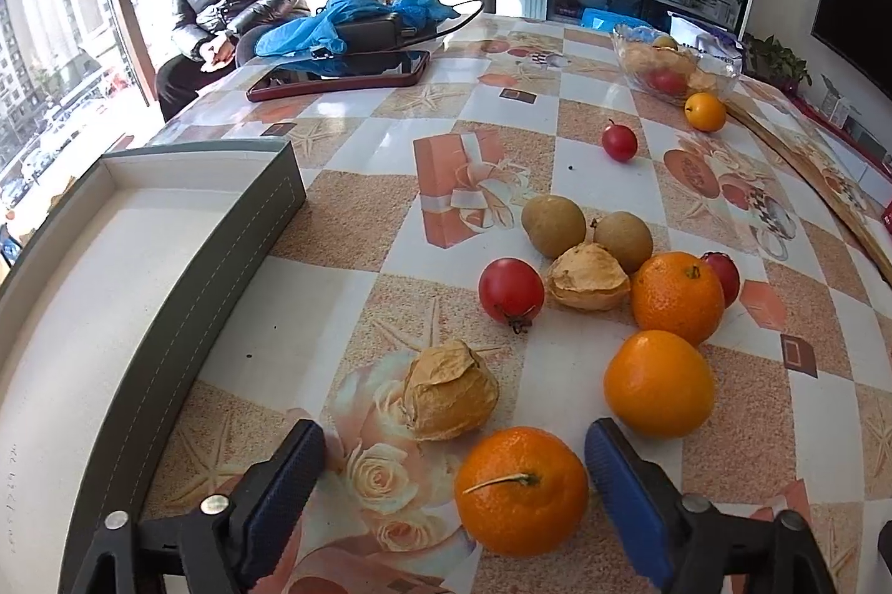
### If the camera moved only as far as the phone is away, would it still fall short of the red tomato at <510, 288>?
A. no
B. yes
A

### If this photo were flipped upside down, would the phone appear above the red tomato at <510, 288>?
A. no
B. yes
A

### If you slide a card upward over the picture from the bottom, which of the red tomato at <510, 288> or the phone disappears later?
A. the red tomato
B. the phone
B

